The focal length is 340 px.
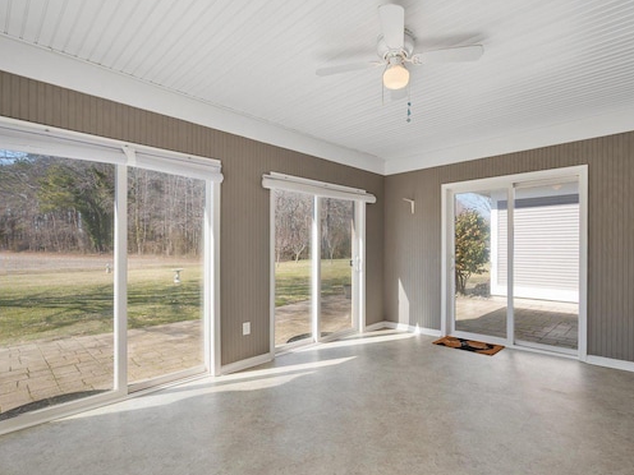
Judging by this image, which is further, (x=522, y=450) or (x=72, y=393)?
(x=72, y=393)

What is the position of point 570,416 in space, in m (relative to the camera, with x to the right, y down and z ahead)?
(1.94, 1.37, 2.41)

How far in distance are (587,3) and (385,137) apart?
2627 mm

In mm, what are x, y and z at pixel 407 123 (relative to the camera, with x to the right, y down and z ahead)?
(1059, -1316, 3916)

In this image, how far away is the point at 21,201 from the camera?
8.88 feet

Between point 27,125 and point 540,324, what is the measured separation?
5.76m

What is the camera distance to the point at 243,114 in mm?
3844

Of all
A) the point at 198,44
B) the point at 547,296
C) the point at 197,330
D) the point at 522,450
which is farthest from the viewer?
the point at 547,296

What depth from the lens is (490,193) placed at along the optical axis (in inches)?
177

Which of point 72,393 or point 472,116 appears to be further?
point 472,116

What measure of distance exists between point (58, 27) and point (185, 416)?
284cm

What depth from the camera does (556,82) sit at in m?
2.84

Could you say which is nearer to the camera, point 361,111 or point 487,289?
point 361,111

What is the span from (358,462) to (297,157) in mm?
3369

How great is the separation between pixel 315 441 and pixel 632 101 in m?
4.25

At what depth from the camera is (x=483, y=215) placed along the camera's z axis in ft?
15.0

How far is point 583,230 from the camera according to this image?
3597mm

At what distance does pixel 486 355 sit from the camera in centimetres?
389

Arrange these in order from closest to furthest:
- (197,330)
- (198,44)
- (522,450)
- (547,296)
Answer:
(522,450) < (198,44) < (197,330) < (547,296)

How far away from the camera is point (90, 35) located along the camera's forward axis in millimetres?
2503

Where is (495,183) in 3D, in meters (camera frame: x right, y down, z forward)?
(2.37, -0.71, 4.35)

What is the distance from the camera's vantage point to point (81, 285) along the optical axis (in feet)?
9.56

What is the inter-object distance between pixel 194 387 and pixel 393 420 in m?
1.86
